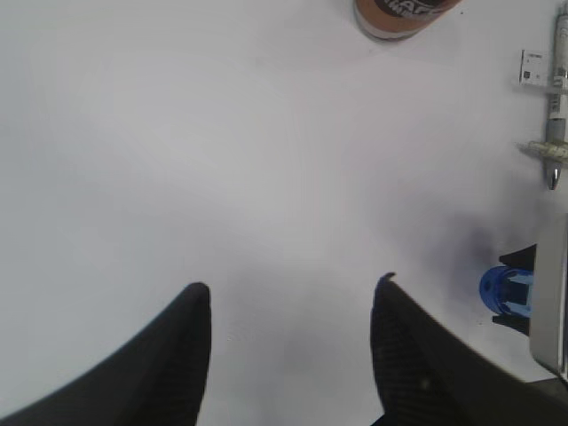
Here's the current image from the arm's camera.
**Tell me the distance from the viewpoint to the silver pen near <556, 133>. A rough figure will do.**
338 millimeters

